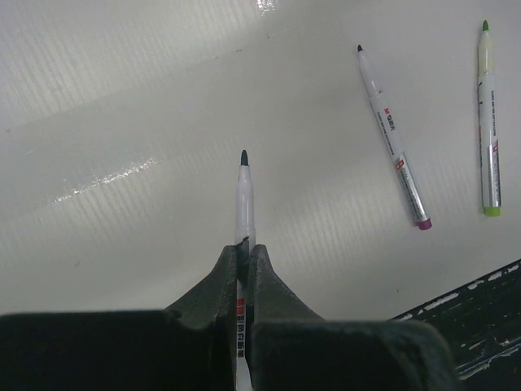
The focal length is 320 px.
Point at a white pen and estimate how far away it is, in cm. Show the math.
Position in the image: (377, 97)
Edge pixels: (358, 46), (425, 229)
Size in pixels = √((425 − 358)² + (229 − 46)²) = 195 px
Physical size ≈ 13.2 cm
Depth = focal length × physical size / size in pixels = 320 × 13.2 / 195 = 21.7 cm
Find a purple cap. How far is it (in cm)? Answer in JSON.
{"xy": [426, 224], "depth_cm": 22.0}
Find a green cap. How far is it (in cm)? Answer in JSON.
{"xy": [491, 211], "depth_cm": 22.7}
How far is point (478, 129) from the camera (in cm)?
22.4
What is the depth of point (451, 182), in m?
0.226
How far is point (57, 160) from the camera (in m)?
0.187
